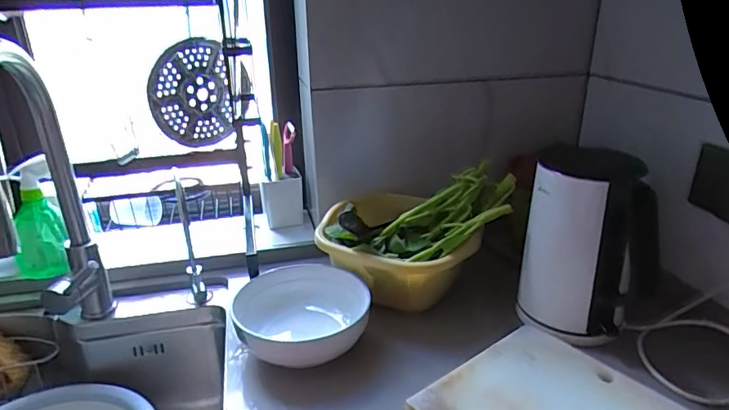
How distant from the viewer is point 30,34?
0.896 m

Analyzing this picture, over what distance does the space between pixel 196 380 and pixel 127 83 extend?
0.519 m

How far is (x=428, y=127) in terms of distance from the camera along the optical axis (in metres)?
1.007

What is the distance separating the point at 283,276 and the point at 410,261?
7.57 inches

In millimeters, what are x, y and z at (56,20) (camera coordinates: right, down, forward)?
(-511, -307, 838)

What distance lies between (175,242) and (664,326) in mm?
865

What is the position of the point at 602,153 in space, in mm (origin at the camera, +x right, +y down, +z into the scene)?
(338, -73, 717)

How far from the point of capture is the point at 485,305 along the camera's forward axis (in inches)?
33.88

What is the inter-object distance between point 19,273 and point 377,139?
67.6cm

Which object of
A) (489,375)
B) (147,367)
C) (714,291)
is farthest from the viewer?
(147,367)

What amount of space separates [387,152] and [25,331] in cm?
72.0

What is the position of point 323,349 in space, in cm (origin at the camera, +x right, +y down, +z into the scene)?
(-5.0, 17.6, 61.6)

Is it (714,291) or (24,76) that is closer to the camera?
(24,76)

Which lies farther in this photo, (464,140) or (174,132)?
(464,140)

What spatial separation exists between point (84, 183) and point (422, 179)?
662 millimetres

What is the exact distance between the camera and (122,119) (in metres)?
0.884

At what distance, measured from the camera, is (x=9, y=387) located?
79.1 cm

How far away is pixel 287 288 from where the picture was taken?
2.467ft

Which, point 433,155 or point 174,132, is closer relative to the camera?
point 174,132

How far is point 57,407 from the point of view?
2.495ft

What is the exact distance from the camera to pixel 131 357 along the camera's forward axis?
81.6 centimetres

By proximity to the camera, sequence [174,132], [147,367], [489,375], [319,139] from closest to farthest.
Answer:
[489,375] < [147,367] < [174,132] < [319,139]

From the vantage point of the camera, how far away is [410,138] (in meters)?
1.032
